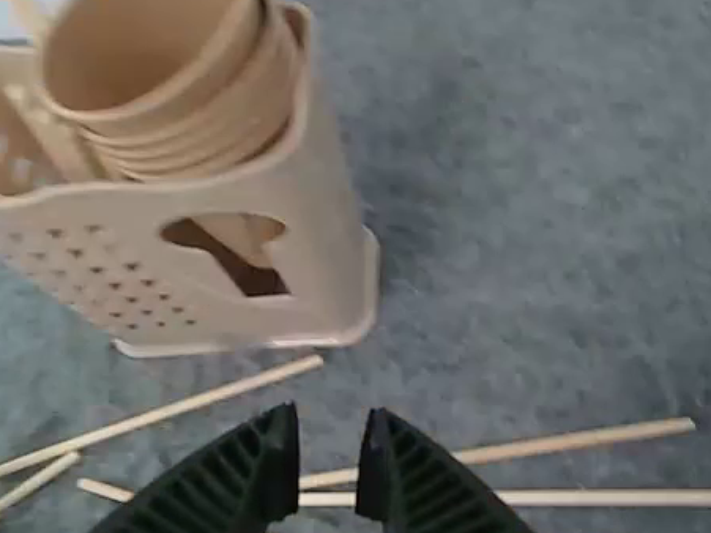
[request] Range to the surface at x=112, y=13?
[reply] Around 24.0 cm.
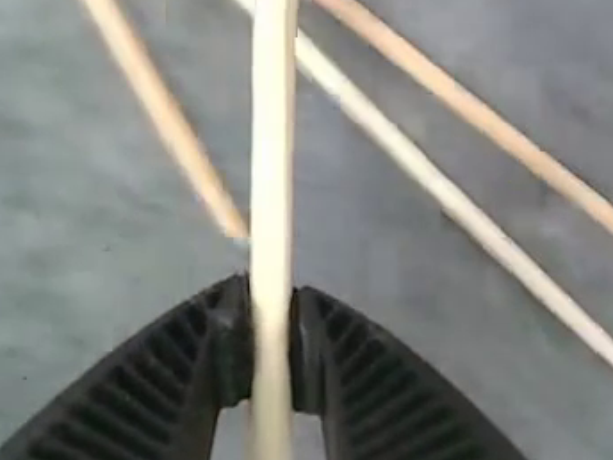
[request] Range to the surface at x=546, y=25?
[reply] Around 20.5 cm.
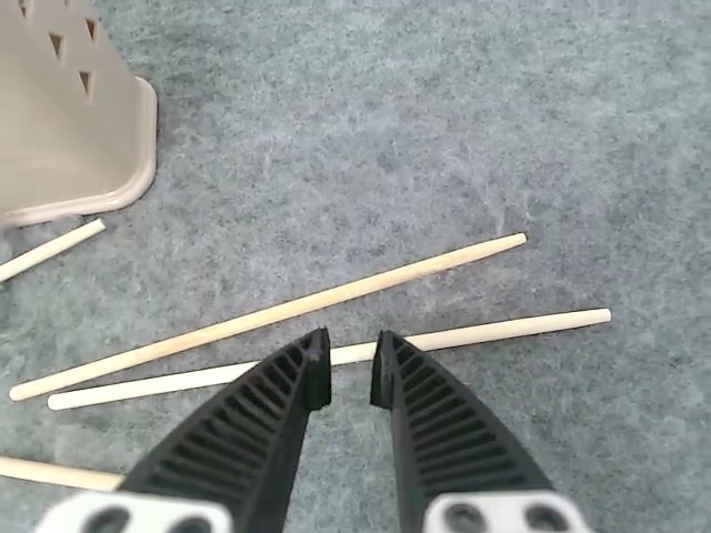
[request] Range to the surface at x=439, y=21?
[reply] Around 23.4 cm.
